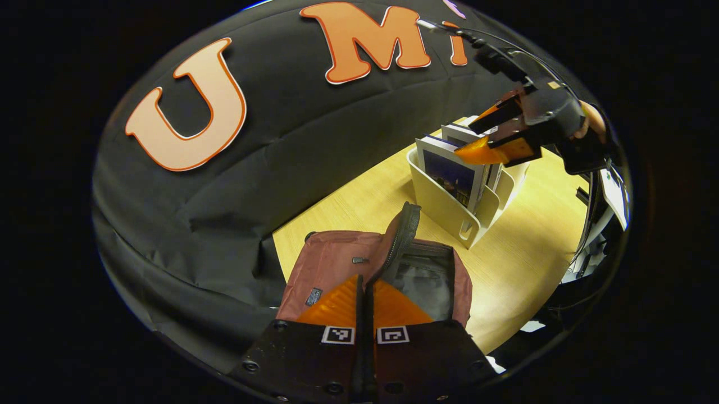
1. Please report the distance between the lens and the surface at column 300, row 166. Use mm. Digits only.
469
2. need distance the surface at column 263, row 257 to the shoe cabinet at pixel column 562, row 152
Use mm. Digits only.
no shoe cabinet in this image
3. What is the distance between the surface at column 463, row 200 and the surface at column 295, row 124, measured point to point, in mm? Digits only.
421
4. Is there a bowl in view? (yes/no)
no
